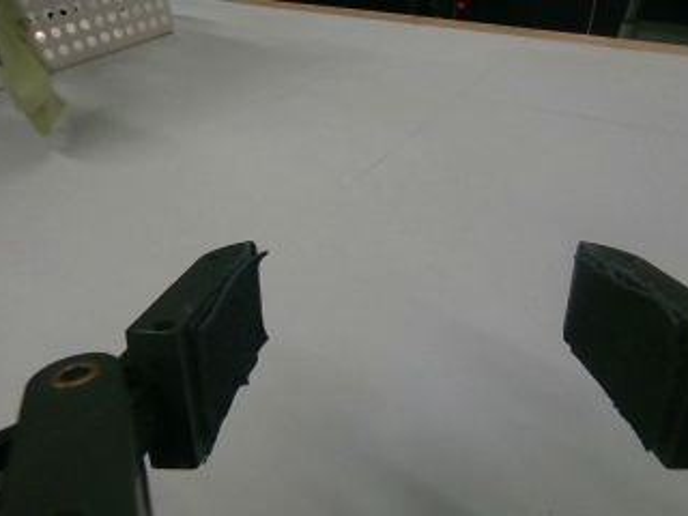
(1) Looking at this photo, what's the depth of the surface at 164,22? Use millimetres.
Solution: I'd say 509mm.
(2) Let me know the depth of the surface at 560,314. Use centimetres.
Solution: Approximately 17.3cm.
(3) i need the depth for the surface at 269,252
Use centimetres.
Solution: 22.0cm, roughly.
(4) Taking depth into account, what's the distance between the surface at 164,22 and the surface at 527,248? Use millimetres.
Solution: 478mm or so.
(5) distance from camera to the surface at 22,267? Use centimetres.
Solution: 22.8cm.
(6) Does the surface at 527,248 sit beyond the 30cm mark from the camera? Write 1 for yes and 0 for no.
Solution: 0
